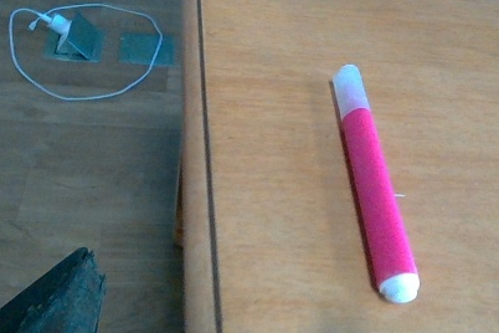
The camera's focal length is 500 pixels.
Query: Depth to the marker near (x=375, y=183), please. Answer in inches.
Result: Somewhere near 8.2 in.
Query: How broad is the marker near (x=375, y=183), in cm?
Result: Something like 1.6 cm.
